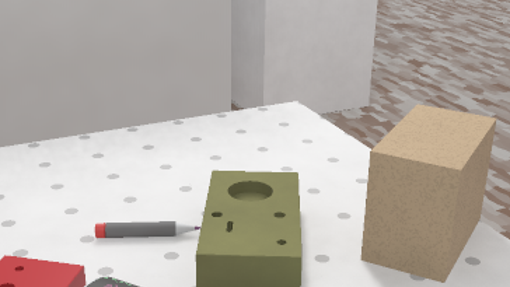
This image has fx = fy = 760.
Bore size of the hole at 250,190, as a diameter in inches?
1.5
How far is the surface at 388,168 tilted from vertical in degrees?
0
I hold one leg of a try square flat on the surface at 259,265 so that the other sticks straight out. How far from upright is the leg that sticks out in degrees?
90
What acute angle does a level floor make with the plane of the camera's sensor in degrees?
67
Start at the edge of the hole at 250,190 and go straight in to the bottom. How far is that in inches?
0.4
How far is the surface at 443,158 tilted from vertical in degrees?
89
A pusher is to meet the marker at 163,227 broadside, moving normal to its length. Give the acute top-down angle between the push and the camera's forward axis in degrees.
4
